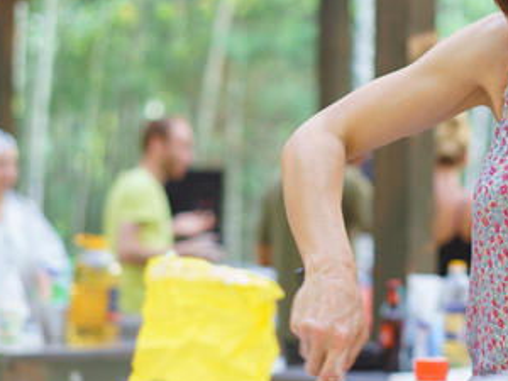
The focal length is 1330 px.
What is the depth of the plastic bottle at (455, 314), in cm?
430.5
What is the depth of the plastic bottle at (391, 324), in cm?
434.8
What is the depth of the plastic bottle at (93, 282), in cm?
426.6
